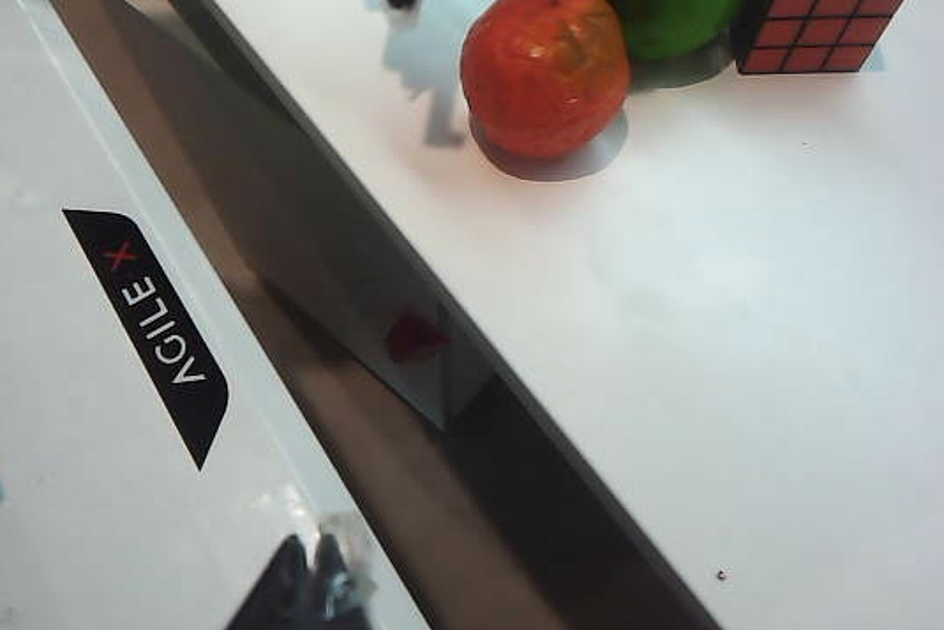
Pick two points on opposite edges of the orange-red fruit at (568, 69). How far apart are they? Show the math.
True size ~ 7.1 cm
Edge pixels: (461, 69), (629, 69)
Size in pixels = 629 - 461 = 168 px
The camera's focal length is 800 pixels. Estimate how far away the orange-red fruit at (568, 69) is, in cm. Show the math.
Depth = focal length * true size / size in pixels = 800 * 7.1 / 168 = 33.8 cm
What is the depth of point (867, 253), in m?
0.346
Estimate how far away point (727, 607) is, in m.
0.288
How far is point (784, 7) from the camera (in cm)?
35.5
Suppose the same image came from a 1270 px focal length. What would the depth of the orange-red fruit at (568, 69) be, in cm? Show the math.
Depth = focal length * true size / size in pixels = 1270 * 7.1 / 168 = 53.7 cm
